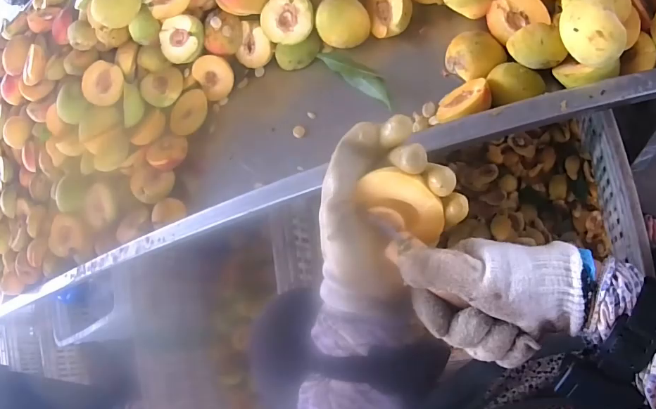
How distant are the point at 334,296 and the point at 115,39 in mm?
435

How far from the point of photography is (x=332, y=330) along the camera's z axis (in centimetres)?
29.9

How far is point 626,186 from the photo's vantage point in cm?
39.6

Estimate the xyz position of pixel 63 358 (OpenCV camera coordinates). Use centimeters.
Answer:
(-74.7, 39.1, 97.3)

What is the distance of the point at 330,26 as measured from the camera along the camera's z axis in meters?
0.415

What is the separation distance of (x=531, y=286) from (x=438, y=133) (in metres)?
0.145

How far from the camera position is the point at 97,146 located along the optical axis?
0.500 m

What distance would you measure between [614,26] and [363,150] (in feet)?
0.682

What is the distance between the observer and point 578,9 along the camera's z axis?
0.260 m

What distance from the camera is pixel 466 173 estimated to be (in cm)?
62.2

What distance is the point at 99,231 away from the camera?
53.3 cm

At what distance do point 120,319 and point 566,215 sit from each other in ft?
2.980

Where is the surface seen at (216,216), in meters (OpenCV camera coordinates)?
(-0.112, 0.011, 0.426)

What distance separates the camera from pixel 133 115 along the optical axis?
50.8cm

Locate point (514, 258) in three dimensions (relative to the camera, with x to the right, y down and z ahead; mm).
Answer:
(118, 33, 255)

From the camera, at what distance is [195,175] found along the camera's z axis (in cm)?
51.9

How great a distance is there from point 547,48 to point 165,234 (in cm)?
41.7
